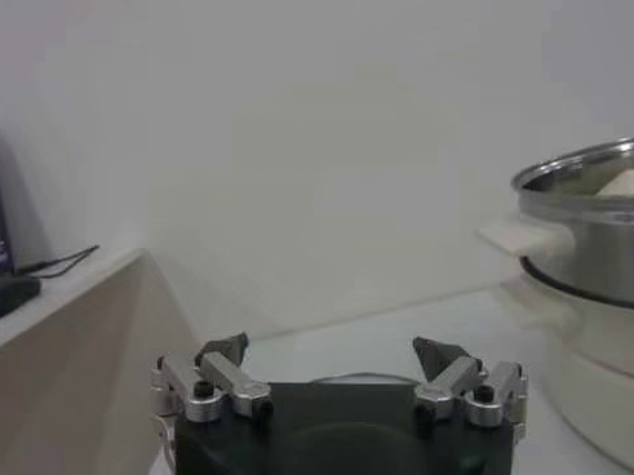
Looking at this photo, is the steamer or the spot at pixel (378, 267) farther from where the picture was taken? Format: JSON
=> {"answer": "spot at pixel (378, 267)"}
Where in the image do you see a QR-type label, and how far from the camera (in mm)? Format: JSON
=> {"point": null, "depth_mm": null}
